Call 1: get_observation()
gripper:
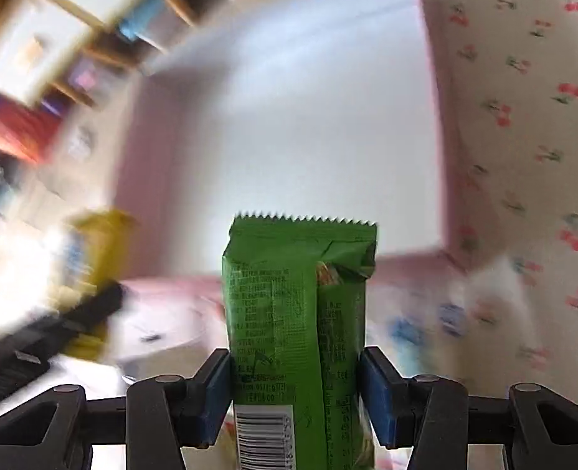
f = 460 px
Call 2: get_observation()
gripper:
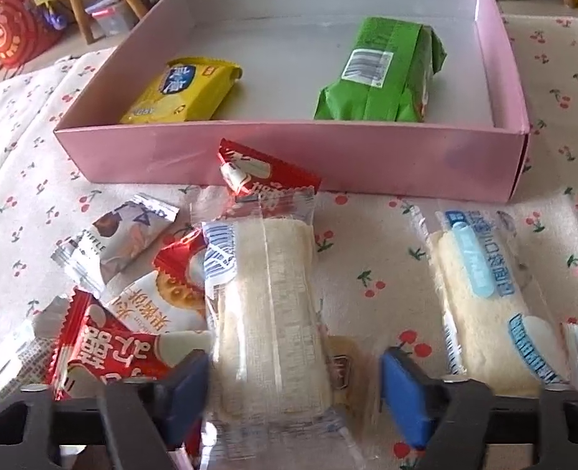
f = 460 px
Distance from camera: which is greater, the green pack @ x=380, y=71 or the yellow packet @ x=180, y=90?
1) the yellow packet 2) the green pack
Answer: 1
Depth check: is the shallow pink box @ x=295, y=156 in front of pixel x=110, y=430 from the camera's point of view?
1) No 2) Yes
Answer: 1
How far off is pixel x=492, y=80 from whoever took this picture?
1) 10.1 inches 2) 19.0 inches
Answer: 1
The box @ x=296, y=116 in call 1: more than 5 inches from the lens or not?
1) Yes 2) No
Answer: 1
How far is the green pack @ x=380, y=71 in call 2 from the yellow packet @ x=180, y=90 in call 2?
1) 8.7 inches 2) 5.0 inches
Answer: 2
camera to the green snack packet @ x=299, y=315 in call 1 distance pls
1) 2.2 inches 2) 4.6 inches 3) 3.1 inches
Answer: 2
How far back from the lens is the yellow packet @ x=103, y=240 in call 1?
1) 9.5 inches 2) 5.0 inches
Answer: 1
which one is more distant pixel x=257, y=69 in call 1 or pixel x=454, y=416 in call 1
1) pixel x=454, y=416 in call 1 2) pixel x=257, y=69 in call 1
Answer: 2
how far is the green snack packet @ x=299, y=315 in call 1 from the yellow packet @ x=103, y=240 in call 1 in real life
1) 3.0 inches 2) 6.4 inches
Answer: 2
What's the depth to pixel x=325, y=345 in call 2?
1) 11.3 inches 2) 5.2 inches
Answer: 2
